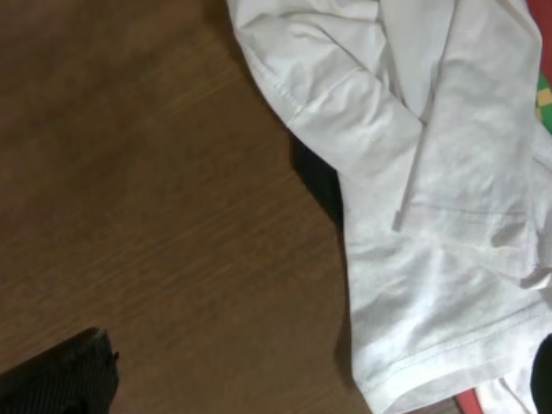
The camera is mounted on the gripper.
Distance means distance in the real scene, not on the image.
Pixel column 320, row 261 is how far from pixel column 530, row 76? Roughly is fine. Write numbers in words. seventeen centimetres
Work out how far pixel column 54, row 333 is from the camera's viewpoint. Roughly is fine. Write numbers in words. thirty centimetres
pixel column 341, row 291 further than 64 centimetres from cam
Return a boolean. false
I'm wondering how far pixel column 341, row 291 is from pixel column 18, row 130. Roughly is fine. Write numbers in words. twenty-four centimetres
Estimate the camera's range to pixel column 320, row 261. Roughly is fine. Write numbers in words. twenty-nine centimetres
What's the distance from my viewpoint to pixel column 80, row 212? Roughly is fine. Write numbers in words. thirty-one centimetres
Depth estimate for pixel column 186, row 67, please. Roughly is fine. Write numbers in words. thirty-one centimetres
